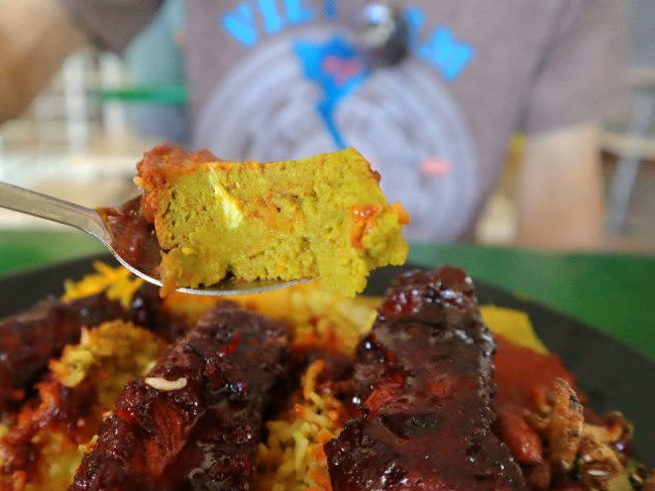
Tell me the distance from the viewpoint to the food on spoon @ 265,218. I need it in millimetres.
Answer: That's 158 millimetres.
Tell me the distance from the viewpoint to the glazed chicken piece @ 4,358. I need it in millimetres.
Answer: That's 180 millimetres.
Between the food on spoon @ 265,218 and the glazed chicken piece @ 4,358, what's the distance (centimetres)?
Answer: Around 7.6 centimetres, point to point.
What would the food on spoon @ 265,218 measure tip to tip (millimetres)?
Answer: Maybe 65 millimetres.
